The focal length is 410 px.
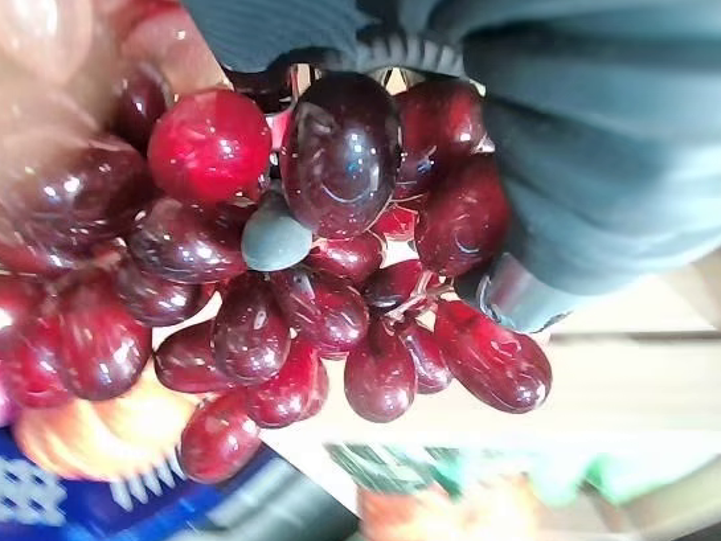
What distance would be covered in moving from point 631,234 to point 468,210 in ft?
0.118

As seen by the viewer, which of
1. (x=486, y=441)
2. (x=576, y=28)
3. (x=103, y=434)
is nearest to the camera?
(x=576, y=28)

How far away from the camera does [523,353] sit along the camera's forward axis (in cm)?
9.5

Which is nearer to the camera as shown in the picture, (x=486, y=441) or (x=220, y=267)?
(x=220, y=267)

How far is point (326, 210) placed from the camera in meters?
0.076

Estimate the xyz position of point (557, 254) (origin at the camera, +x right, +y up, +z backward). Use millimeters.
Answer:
(30, 2, -61)

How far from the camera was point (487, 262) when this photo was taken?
8.3 cm

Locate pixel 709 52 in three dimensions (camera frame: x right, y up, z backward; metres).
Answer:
(0.029, 0.018, -0.033)

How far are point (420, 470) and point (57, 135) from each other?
309mm

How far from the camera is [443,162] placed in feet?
0.297

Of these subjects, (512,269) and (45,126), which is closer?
(512,269)

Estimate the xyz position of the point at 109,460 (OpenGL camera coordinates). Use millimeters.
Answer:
(-237, -182, -410)

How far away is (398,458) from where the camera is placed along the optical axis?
301 mm

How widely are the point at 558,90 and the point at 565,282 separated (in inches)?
1.25

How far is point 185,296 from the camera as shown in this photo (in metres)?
0.098

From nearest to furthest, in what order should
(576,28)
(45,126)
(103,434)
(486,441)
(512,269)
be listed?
(576,28), (512,269), (45,126), (486,441), (103,434)

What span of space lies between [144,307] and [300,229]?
0.044m

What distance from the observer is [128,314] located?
103 mm

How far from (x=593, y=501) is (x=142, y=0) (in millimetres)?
678

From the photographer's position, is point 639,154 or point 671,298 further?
point 671,298

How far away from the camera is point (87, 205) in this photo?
0.088 m

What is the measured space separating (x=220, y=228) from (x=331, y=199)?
0.028m

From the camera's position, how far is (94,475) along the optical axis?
41.7 centimetres
